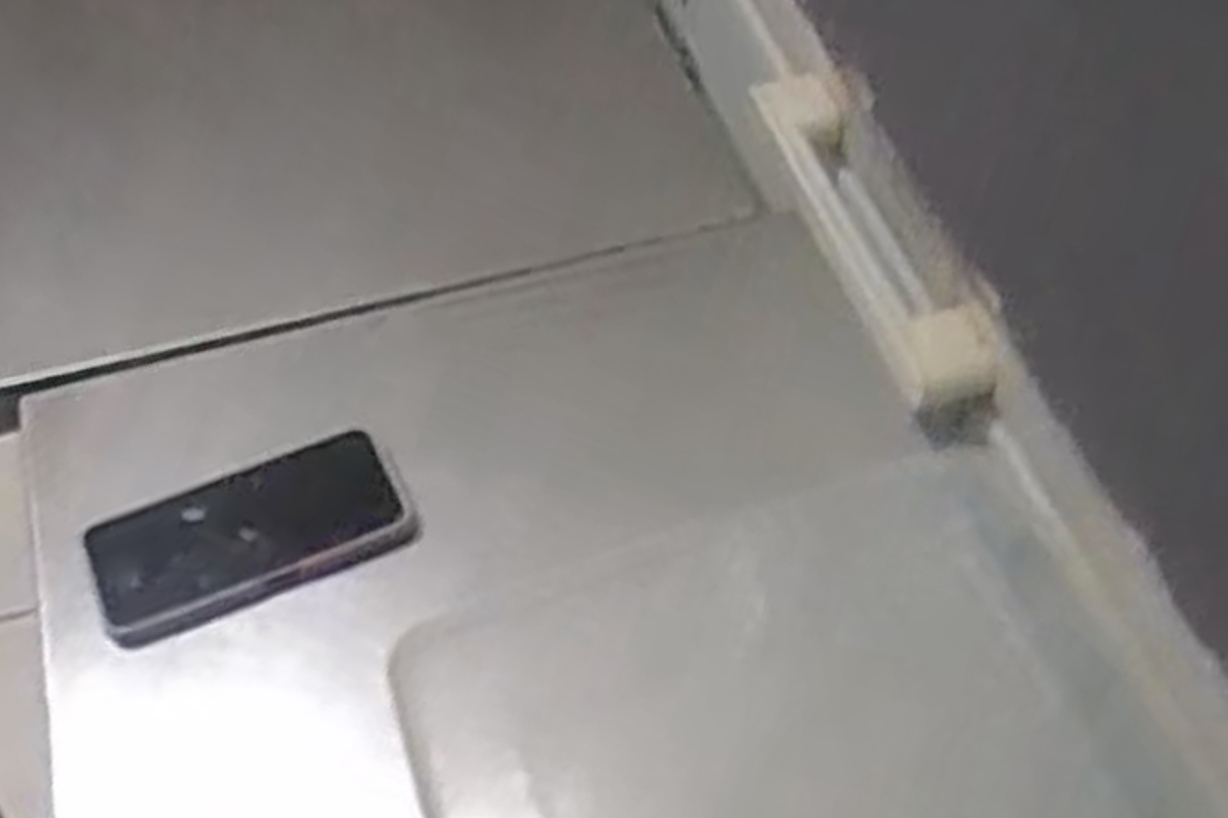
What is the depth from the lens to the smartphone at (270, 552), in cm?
70.5
